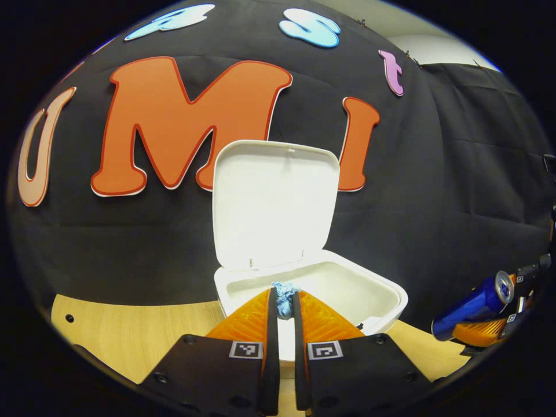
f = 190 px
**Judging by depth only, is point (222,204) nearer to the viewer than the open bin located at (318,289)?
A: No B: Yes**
B

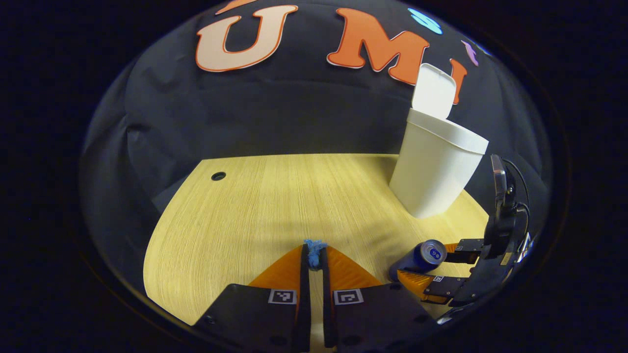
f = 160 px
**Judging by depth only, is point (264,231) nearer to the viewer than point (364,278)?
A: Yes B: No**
B

